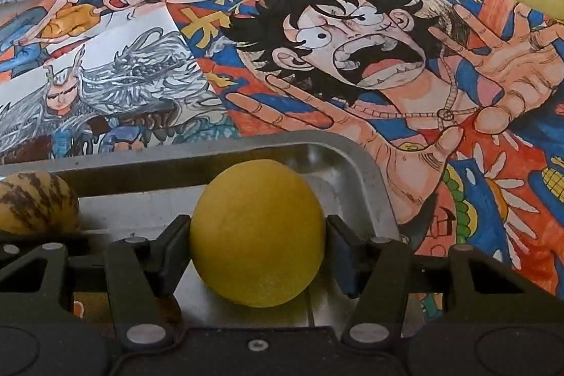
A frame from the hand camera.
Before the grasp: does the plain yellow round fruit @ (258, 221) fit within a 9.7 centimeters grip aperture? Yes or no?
Yes.
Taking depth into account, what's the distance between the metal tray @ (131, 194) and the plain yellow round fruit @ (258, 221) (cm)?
About 11.5 centimeters.
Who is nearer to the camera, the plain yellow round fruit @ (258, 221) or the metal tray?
The plain yellow round fruit.
